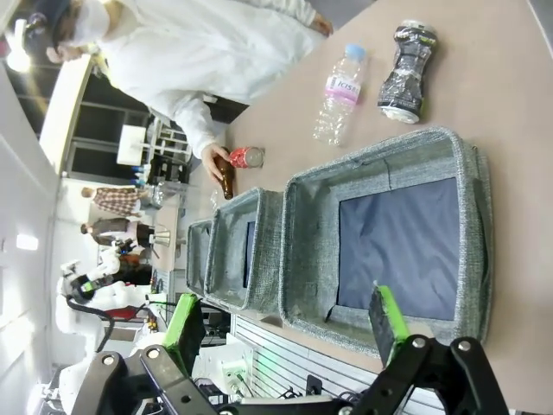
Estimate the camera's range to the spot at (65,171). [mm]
4744 mm
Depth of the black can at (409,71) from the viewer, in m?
0.338 m
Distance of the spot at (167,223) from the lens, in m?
2.415 m
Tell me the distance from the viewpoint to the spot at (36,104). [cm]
410.4 cm
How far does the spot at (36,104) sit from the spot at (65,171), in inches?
54.4 in
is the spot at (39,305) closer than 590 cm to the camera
Yep
